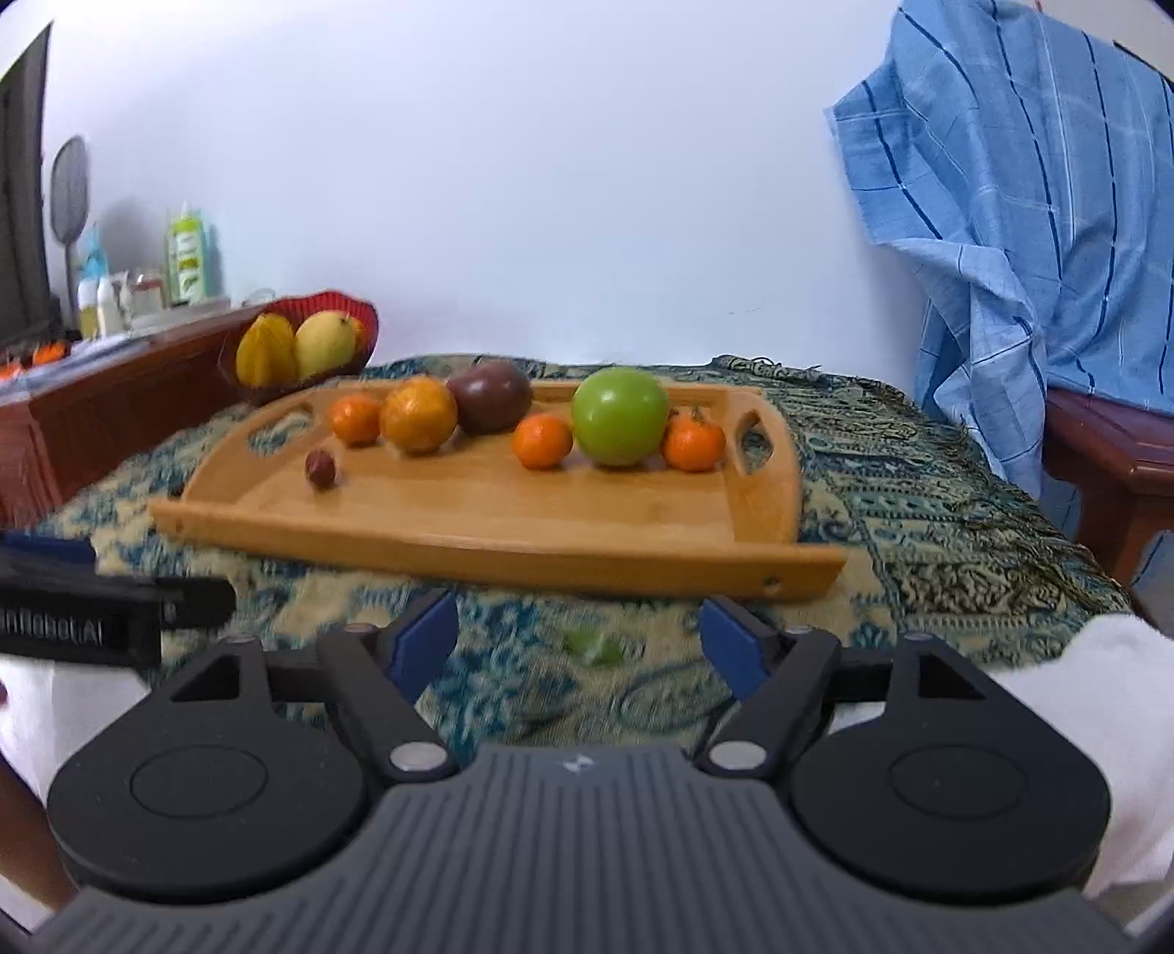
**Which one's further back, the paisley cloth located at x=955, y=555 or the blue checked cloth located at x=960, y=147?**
The blue checked cloth

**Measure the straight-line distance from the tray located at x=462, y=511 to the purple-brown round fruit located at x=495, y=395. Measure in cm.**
11.8cm

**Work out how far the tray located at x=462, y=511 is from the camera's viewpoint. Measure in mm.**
285mm

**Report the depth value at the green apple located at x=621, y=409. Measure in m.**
0.309m

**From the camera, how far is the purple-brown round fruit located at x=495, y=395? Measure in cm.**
37.7cm

